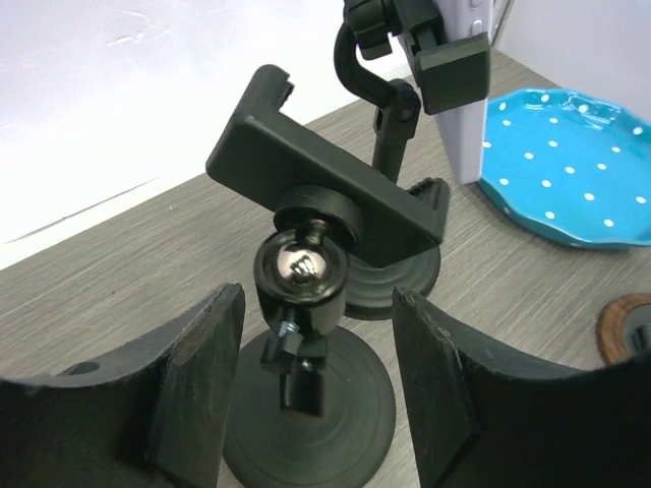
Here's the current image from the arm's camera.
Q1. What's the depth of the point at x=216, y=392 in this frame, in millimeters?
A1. That's 108 mm.

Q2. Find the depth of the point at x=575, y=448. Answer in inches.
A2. Approximately 1.9 in.

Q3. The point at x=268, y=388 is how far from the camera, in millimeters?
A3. The camera is 241 mm from the point at x=268, y=388.

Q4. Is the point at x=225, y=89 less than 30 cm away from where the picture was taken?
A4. No.

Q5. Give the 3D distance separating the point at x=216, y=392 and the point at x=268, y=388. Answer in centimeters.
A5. The distance is about 14.1 cm.

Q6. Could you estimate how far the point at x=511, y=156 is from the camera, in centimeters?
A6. Around 37.3 cm.

